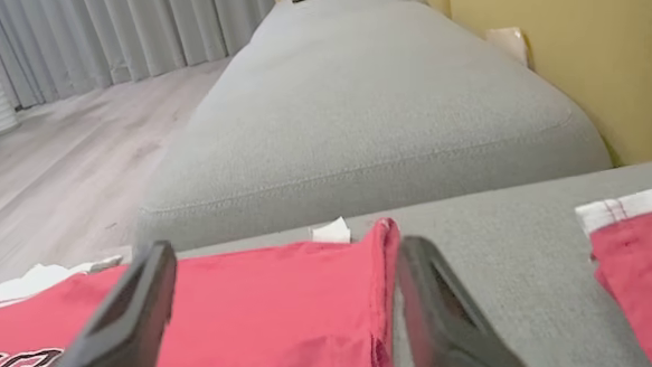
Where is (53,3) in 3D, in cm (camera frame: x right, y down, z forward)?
(-185.8, -122.6, 366.2)

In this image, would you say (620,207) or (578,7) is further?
(578,7)

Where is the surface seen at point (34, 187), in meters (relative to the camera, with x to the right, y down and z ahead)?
(-1.109, 0.014, 2.009)

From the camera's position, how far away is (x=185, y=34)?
3740 mm

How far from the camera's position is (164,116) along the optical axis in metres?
2.551

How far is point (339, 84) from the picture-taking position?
31.89 inches

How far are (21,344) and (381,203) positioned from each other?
37.9 cm

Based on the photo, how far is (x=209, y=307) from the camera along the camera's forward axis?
0.325 meters

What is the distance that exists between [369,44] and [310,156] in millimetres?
438

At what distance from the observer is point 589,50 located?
0.668 meters

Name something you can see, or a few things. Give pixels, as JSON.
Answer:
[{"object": "garment", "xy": [256, 348]}]

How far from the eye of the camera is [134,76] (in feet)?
12.595

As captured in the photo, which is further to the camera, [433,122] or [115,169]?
[115,169]

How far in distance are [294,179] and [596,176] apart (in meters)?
0.309

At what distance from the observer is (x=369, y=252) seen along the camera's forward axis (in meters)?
0.335

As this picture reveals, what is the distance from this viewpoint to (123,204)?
163.1 centimetres

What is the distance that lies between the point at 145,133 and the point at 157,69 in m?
1.640

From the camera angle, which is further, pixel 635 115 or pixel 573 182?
pixel 635 115
